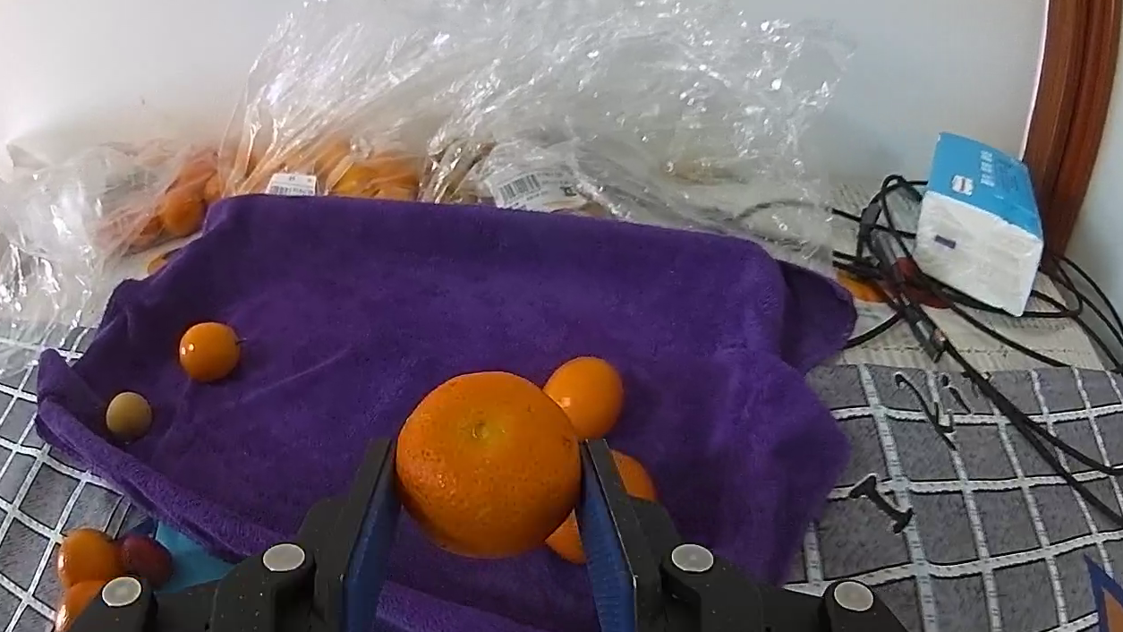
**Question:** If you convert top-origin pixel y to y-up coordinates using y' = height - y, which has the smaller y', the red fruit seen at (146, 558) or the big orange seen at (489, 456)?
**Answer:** the red fruit

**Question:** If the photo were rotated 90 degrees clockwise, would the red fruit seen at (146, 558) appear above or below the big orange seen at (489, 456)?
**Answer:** above

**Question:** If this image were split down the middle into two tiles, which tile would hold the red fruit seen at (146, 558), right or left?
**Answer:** left

